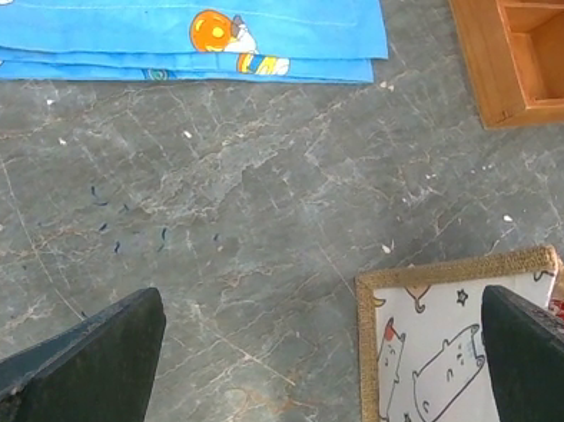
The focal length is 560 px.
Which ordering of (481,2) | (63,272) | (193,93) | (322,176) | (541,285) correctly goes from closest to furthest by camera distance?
(541,285), (63,272), (193,93), (322,176), (481,2)

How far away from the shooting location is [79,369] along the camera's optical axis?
102mm

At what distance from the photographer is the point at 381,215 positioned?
0.40m

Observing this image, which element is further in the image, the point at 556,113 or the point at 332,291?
the point at 556,113

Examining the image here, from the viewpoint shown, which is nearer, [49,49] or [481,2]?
[49,49]

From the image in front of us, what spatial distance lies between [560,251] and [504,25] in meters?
0.20

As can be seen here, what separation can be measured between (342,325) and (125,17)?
0.779 ft

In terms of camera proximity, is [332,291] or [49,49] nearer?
[49,49]

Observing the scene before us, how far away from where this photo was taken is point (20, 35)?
31.8 centimetres

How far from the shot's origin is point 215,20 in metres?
0.37

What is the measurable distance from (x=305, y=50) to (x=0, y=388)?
0.35 m

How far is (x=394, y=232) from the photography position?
404 mm

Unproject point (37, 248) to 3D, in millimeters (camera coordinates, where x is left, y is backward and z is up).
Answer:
(131, -312, -20)

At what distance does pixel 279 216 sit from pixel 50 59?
16.3 cm

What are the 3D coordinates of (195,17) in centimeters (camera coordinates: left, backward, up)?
(5.5, -36.4, 12.3)

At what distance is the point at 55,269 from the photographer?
313 millimetres

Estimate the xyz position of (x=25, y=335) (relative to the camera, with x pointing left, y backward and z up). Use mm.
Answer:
(133, -300, -65)

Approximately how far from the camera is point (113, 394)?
0.12 metres

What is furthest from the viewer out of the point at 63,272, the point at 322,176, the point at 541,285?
the point at 322,176

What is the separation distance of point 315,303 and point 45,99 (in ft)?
0.67

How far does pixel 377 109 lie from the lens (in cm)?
42.2

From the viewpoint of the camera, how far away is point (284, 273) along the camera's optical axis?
0.36 m

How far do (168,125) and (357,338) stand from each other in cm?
18.6
